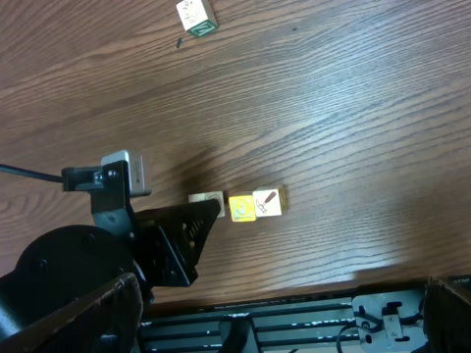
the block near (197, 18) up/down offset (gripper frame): Up 3.3 inches
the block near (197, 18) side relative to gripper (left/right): Left
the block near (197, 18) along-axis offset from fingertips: 12.4 inches
